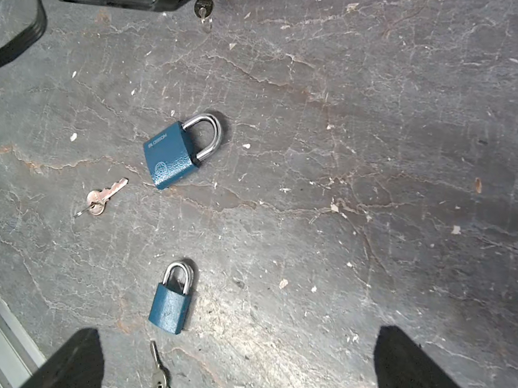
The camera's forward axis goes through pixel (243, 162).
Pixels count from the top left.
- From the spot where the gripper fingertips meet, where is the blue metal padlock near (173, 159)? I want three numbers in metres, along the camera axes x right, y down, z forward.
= (-0.047, -0.048, 0.157)
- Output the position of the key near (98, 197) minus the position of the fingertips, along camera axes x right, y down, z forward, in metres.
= (-0.117, -0.018, 0.195)
